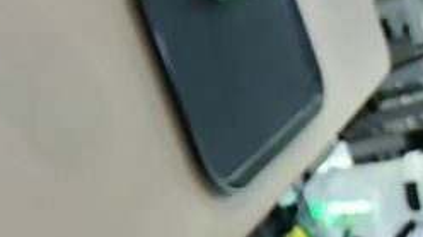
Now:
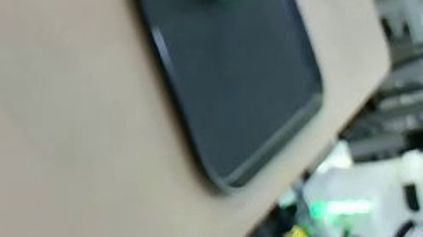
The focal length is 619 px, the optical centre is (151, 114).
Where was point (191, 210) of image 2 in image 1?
[193, 211]
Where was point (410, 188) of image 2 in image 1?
[410, 188]
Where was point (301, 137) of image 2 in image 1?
[301, 137]
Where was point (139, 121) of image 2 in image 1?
[139, 122]
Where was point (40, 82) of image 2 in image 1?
[41, 83]
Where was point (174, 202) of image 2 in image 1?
[175, 202]
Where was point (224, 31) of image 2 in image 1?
[225, 32]
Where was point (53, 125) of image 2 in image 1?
[54, 126]
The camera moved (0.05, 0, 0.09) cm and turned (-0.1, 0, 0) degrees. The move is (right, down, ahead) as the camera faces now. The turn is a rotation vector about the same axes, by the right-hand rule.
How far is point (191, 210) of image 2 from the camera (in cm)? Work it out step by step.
Same point in image 1: (193, 211)
Lens distortion: small
With the camera's turn undone = (193, 211) rotated by (0.1, 0, 0) degrees = (193, 210)
Disparity in x = 193 − 191 = 2 px, too small to triangulate
Estimated depth ≈ 61.0 cm
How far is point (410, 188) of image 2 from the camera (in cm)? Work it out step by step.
Same point in image 1: (410, 188)
Lens distortion: too large to triangulate
Estimated depth ≈ 100.4 cm
